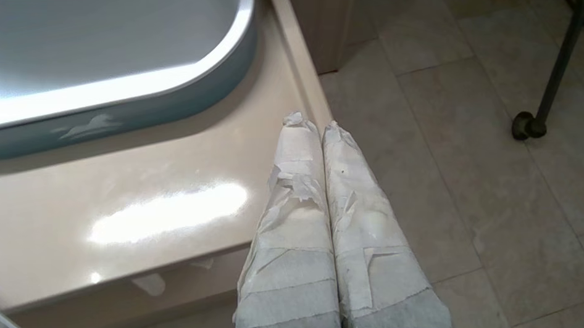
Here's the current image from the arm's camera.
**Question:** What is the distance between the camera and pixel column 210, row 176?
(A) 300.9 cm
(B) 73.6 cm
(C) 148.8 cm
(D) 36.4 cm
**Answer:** D

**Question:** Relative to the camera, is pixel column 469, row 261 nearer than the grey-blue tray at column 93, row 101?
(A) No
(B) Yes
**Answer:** A

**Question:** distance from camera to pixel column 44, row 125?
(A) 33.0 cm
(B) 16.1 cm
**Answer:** A

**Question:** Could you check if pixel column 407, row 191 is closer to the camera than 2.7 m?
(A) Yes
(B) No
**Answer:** A

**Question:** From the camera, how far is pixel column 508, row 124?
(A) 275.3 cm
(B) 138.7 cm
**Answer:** B

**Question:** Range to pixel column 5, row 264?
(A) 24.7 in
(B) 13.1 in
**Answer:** B

